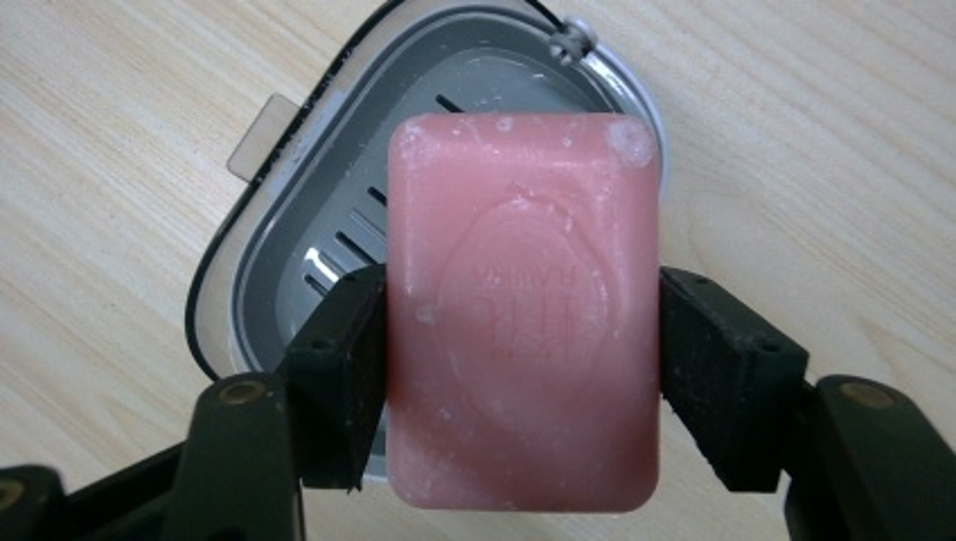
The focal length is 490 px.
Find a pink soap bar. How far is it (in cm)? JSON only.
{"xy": [521, 190], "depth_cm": 8.4}
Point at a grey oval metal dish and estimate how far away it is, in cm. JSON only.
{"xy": [440, 57], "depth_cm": 13.4}
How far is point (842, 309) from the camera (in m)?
0.161
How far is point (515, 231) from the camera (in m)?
0.084
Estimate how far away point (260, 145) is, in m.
0.177
